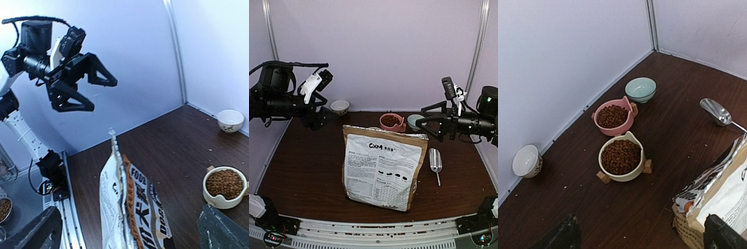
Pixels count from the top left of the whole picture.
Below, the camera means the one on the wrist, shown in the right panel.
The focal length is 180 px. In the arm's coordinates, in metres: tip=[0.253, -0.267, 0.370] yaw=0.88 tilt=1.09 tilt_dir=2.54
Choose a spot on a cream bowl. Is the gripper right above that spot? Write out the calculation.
Cream bowl: pixel (625, 177)
Going straight down, the gripper lands at: (666, 245)
Offset right in the image: about -0.094 m
Offset up in the image: about 0.169 m
Image right, in the arm's axes = (cos(yaw), sin(yaw)) = (cos(0.88), sin(0.88)) = (0.637, 0.771)
Image up, in the arm's axes = (-sin(yaw), cos(yaw)) = (-0.771, 0.637)
Move = offset right * image right + offset up * image up = -0.094 * (0.637, 0.771) + 0.169 * (-0.771, 0.637) = (-0.190, 0.035) m
New position = tip + move = (0.253, -0.267) + (-0.190, 0.035) = (0.063, -0.232) m
Distance to move = sqrt((-0.190)^2 + 0.035^2) = 0.193 m
Lined up (within 0.02 m)? 0.193 >= 0.02, so no
